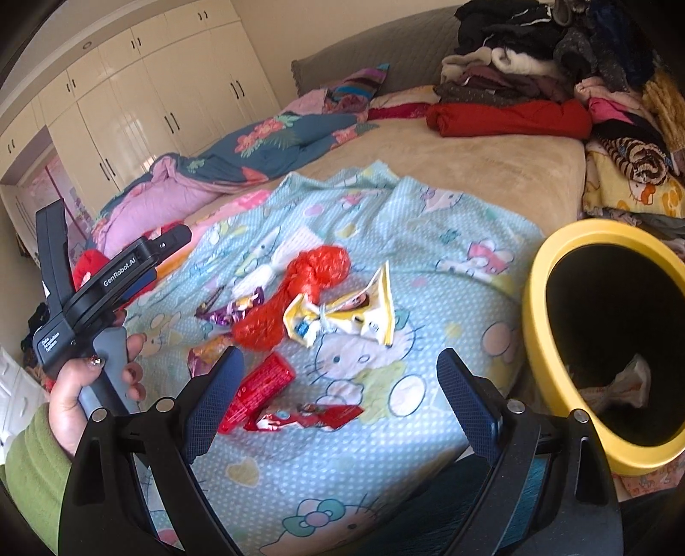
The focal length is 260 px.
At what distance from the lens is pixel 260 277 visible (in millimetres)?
323

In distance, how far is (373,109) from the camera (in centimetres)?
117.4

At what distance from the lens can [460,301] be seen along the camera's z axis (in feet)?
0.742

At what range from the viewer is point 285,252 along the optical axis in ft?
1.067

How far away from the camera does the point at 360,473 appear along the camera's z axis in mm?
154

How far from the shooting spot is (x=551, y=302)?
178 millimetres

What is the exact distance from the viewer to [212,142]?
7.337 feet

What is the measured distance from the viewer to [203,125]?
82.07 inches

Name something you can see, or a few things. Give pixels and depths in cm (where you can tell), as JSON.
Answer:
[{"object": "crumpled red plastic bag", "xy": [271, 316], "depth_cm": 26.6}, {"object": "white tissue twist", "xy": [265, 269], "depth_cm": 32.9}, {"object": "green sleeve", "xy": [38, 470]}, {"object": "red foil wrapper", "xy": [312, 417], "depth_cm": 18.7}, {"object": "red box", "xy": [261, 387], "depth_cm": 20.0}, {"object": "light blue cartoon-print sheet", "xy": [449, 274], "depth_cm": 25.2}]

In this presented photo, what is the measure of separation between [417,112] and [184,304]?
1143 millimetres

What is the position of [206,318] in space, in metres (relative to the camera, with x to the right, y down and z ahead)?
(-0.181, 0.051, 0.319)

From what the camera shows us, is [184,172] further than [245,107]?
No

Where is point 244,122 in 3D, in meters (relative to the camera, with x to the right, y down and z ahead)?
(-1.057, -1.737, 2.354)

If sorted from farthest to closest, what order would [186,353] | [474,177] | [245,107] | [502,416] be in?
[245,107], [474,177], [186,353], [502,416]

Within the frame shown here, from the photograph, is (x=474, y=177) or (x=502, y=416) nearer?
(x=502, y=416)

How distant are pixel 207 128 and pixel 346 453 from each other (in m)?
2.946

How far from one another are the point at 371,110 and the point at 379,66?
0.425 metres

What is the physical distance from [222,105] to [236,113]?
0.196m
